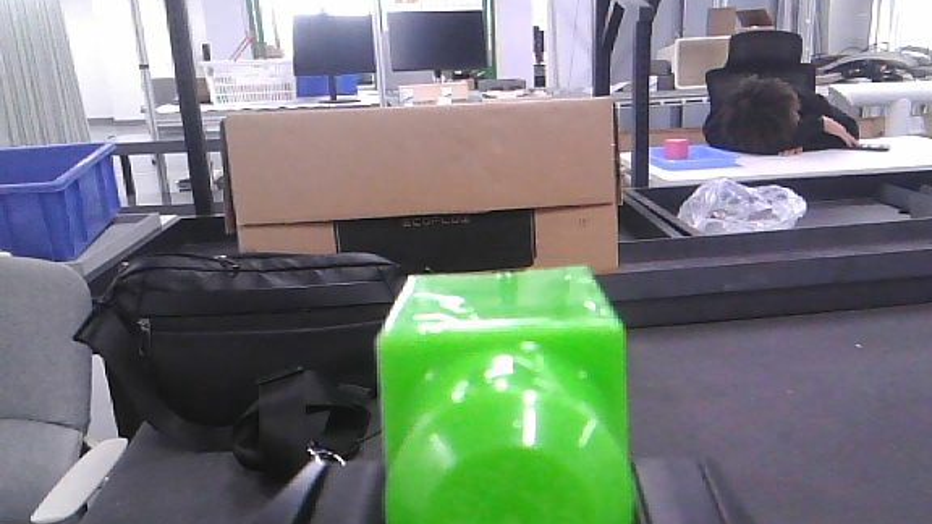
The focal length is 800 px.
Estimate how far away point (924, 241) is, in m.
1.267
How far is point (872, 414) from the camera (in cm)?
76.6
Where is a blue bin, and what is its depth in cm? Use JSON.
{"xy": [52, 198], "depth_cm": 139.8}
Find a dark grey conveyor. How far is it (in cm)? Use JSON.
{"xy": [858, 452], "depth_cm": 70.2}
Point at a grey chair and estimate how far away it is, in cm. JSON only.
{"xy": [41, 403], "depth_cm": 112.8}
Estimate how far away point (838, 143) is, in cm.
250.1
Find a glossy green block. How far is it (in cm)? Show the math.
Position in the image: (505, 484)
Edges: (386, 499), (635, 486)
Apparent size = sqrt((635 - 386)^2 + (499 - 486)^2) = 249 px
Real size ≈ 2.7 cm
Distance = focal length * real size / apparent size = 800 * 2.7 / 249 = 8.7 cm
